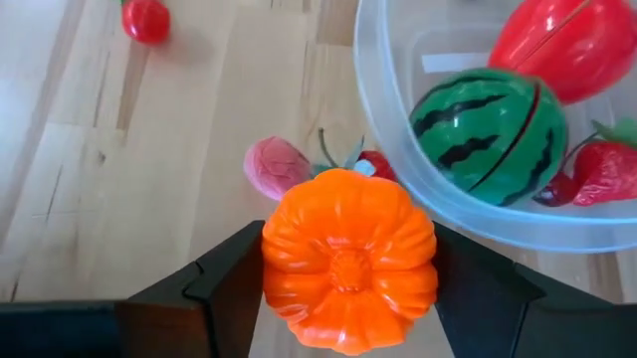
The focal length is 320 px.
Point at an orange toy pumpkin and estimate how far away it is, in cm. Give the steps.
Location: (347, 260)
Edge pixels: (264, 263), (432, 259)
Apparent size = sqrt((432 - 264)**2 + (263 - 259)**2) = 168 px
Real size ~ 4.7 cm
Distance from the camera = focal length * real size / apparent size = 320 * 4.7 / 168 = 9.0 cm
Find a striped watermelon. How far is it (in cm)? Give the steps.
Location: (489, 125)
Edge pixels: (445, 81), (547, 183)
Apparent size = sqrt((547 - 445)**2 + (183 - 81)**2) = 144 px
Real size ~ 5.5 cm
Distance from the camera = focal length * real size / apparent size = 320 * 5.5 / 144 = 12.2 cm
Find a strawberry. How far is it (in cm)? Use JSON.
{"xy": [605, 166], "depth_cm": 15.4}
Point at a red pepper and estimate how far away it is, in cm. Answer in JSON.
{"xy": [570, 49], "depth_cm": 14.1}
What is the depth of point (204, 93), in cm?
17.8
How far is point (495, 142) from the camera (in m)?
0.12
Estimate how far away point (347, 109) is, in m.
0.18
